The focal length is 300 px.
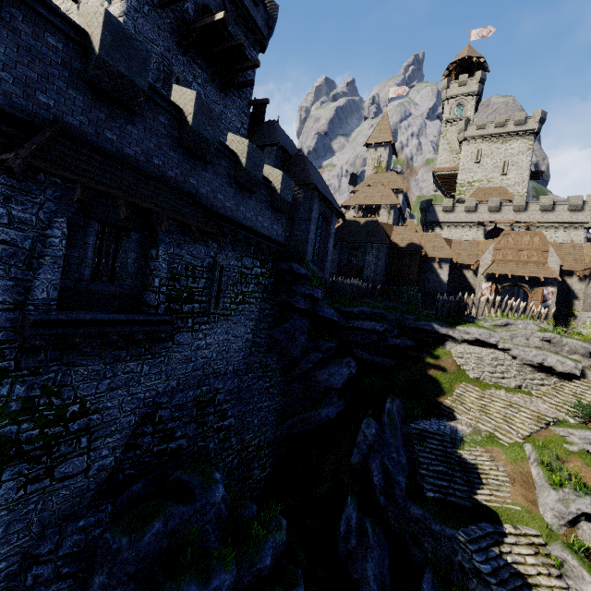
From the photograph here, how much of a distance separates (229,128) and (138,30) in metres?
7.07

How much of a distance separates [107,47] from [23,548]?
1314 cm

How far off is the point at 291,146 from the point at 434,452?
23.7 meters

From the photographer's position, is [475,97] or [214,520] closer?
[214,520]

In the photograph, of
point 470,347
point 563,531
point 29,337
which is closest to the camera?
point 29,337

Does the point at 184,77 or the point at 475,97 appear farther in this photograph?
the point at 475,97

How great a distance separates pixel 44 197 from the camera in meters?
7.35

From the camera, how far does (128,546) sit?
27.0ft

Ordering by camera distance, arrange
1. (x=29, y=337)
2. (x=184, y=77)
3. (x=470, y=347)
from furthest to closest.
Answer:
(x=470, y=347), (x=184, y=77), (x=29, y=337)

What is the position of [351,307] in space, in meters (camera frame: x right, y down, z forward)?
(4.06, 0.91, 21.48)

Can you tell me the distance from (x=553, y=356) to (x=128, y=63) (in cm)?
2814

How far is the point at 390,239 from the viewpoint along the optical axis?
3219 cm

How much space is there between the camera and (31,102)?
662 cm

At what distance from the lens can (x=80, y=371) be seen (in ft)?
28.1

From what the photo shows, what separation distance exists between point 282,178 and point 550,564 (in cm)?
2072

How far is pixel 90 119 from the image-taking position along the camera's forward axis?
7.69 m

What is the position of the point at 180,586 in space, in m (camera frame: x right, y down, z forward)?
(-3.25, 8.24, 8.36)

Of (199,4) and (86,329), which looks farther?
(199,4)

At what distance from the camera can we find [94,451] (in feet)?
30.2

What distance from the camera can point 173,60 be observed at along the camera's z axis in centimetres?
1616

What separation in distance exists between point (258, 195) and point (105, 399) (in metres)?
10.5

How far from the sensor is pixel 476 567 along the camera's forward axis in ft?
38.2

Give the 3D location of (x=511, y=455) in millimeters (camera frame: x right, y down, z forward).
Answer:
(11578, 8603, 15867)
